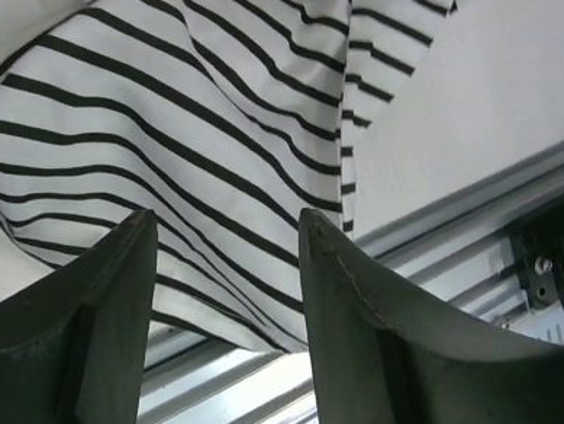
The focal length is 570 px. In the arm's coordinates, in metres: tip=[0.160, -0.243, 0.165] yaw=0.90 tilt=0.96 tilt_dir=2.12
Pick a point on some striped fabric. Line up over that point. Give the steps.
Striped fabric: at (219, 74)
Where the gripper would land: (104, 193)
Offset right in the image ≈ 0.049 m
Offset up in the image ≈ 0.057 m
Image right, in the arm's axes = (cos(yaw), sin(yaw)) = (cos(0.90), sin(0.90)) = (0.622, 0.783)
Image up, in the arm's axes = (-sin(yaw), cos(yaw)) = (-0.783, 0.622)
Move = offset right × image right + offset up × image up = 0.049 × (0.622, 0.783) + 0.057 × (-0.783, 0.622) = (-0.014, 0.074) m
Target = tip + move = (0.160, -0.243) + (-0.014, 0.074) = (0.146, -0.169) m
Length of the move = √((-0.014)² + 0.074²) = 0.075 m
Lined up before the move (within 0.02 m)? 0.075 ≥ 0.02, so no
